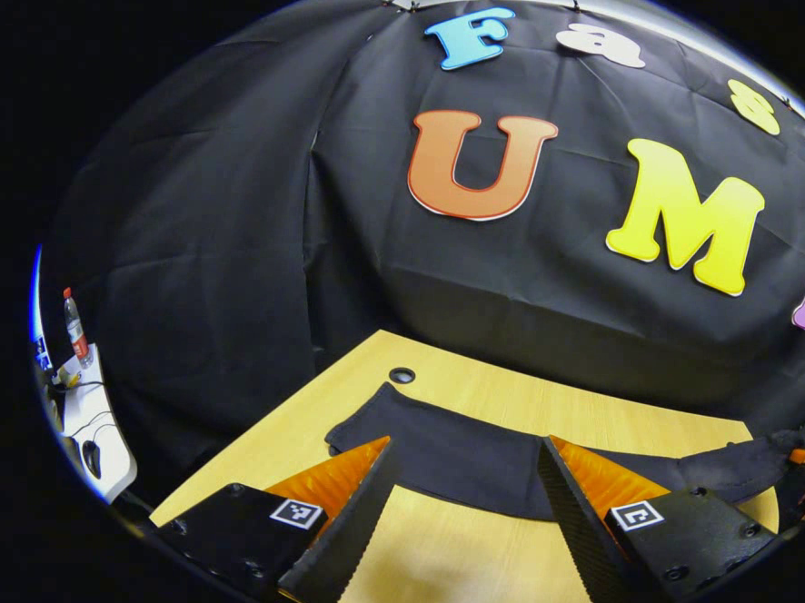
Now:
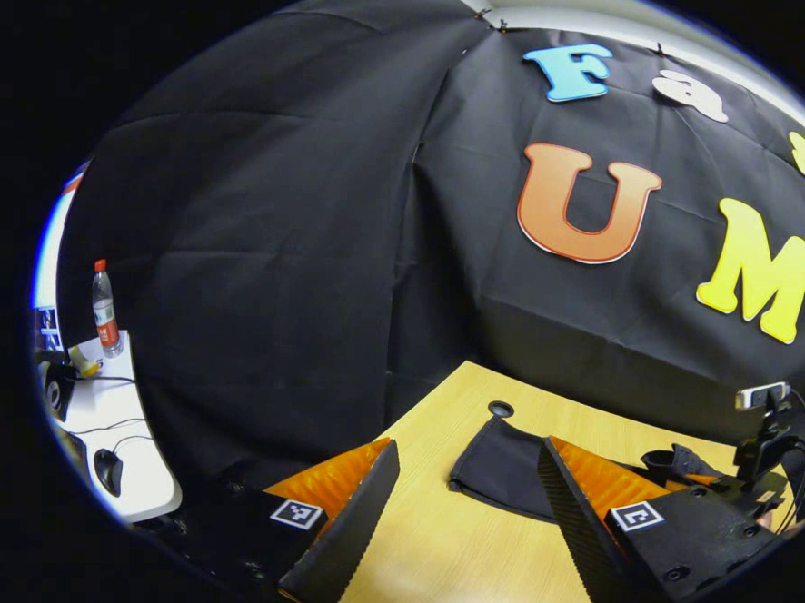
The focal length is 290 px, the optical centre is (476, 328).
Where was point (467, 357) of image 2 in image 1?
[383, 326]
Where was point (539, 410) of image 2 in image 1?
[444, 375]
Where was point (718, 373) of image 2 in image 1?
[644, 329]
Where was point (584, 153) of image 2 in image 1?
[474, 113]
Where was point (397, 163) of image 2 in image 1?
[297, 154]
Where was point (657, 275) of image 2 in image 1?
[558, 225]
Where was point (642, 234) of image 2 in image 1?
[537, 184]
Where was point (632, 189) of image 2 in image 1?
[524, 140]
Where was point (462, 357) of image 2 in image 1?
[378, 327]
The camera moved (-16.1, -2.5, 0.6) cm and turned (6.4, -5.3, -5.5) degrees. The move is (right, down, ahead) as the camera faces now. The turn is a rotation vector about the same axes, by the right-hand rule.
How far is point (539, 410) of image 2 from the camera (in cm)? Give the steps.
Match in image 1: (444, 375)
Lens distortion: too large to triangulate
Depth ≈ 58.4 cm
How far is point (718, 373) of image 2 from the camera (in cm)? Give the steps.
Match in image 1: (644, 329)
Lens distortion: too large to triangulate
Depth ≈ 51.2 cm
